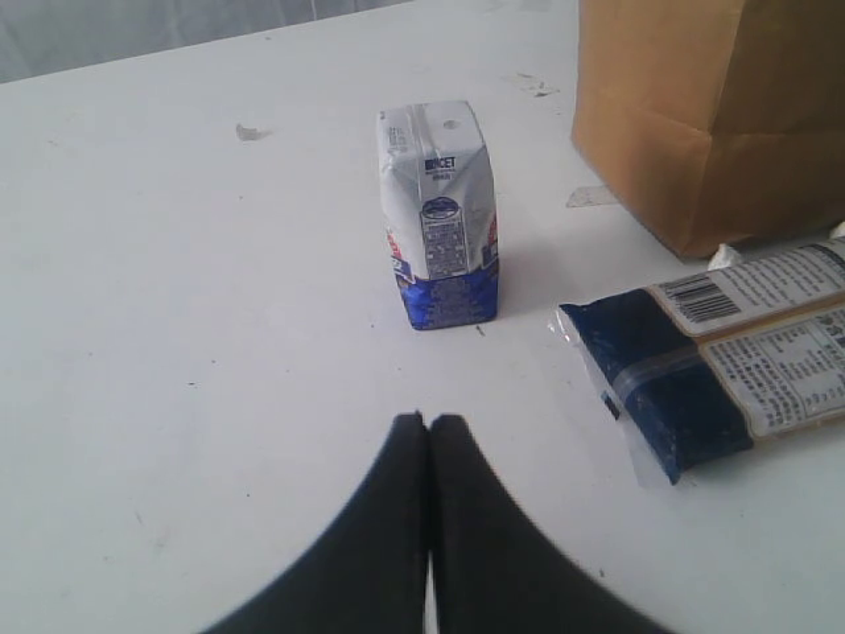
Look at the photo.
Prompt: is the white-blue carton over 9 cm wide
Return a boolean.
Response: False

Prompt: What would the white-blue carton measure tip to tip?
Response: 10.8 cm.

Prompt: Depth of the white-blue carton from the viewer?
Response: 28.3 cm.

